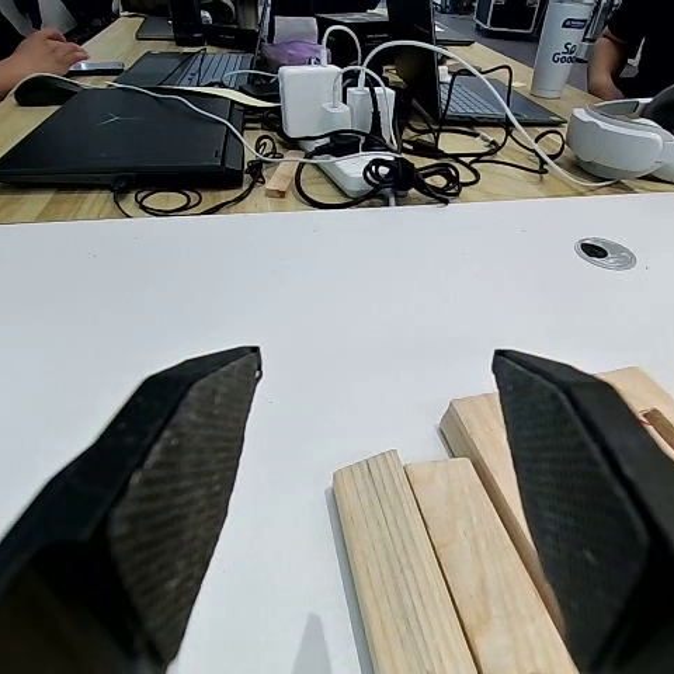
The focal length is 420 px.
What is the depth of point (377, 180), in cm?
47.6
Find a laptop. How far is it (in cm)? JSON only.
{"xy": [204, 153], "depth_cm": 51.9}
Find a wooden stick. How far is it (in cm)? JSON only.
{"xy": [413, 631], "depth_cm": 16.5}
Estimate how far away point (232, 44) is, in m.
1.123
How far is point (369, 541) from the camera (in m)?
0.190
